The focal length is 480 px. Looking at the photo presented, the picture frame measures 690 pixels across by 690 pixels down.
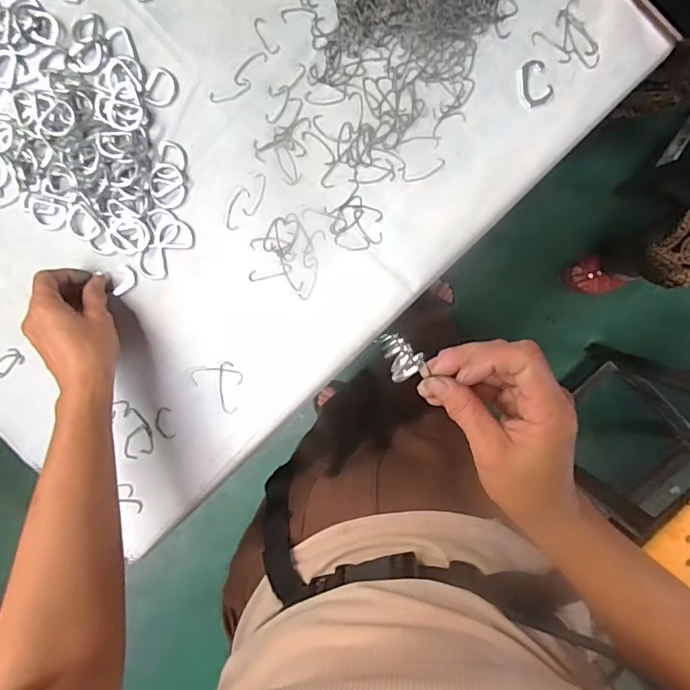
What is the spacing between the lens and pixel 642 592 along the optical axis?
0.864 feet

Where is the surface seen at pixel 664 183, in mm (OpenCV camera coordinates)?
(711, -359, 1070)

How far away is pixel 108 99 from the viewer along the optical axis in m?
0.44

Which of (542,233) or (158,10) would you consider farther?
(542,233)

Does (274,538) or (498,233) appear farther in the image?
(498,233)

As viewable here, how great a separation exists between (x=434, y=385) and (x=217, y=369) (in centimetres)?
25.1

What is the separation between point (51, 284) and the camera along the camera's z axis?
16.31 inches

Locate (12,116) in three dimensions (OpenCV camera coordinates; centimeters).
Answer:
(-30.7, -21.1, 44.4)

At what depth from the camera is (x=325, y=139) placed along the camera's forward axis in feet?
1.45

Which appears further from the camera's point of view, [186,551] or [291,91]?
[186,551]

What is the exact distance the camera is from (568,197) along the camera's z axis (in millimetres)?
1179

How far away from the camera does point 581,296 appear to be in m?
1.23

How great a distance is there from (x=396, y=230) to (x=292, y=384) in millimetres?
175

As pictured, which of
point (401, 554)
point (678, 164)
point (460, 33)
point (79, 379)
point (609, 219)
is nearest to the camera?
point (401, 554)

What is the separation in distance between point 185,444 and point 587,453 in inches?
40.97

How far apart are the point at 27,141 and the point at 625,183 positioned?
117.2cm

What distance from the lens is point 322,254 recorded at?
1.486ft

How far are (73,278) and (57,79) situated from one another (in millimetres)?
185

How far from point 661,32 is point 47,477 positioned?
613 millimetres

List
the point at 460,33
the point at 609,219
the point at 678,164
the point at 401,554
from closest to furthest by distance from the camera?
the point at 401,554, the point at 460,33, the point at 678,164, the point at 609,219

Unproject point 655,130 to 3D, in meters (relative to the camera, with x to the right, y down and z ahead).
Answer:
(0.677, -0.468, 1.045)

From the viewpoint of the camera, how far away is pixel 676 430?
1122 mm

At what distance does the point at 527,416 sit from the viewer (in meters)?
0.26
